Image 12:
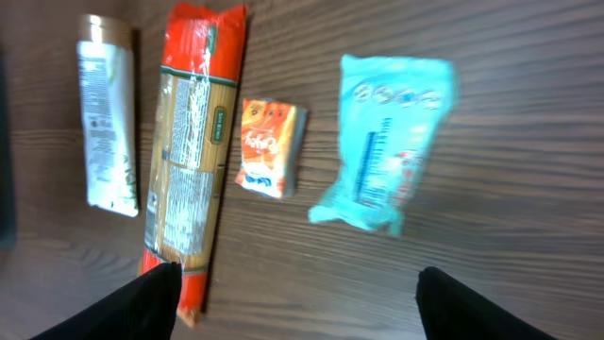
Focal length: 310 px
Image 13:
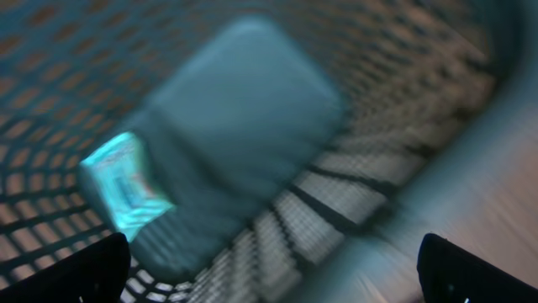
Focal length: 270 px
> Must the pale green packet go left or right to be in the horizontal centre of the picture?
right
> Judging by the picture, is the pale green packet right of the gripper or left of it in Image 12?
right
